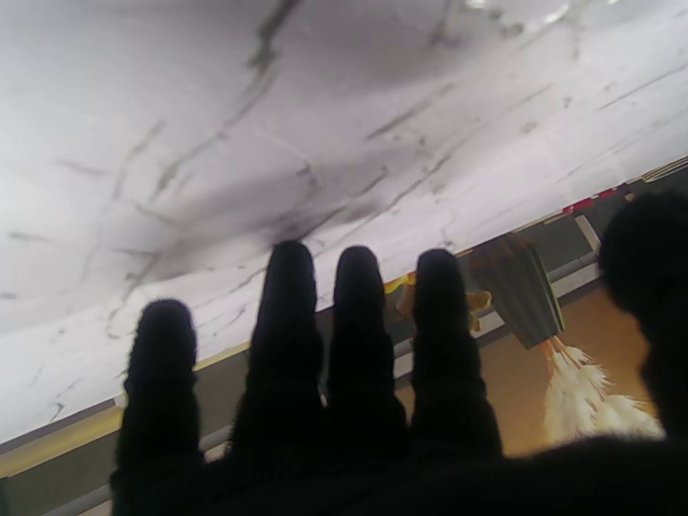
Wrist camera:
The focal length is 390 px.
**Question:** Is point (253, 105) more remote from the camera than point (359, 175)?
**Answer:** No

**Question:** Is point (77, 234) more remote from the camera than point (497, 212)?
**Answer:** No

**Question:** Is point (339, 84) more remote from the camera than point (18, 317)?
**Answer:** No

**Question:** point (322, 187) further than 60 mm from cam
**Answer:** Yes

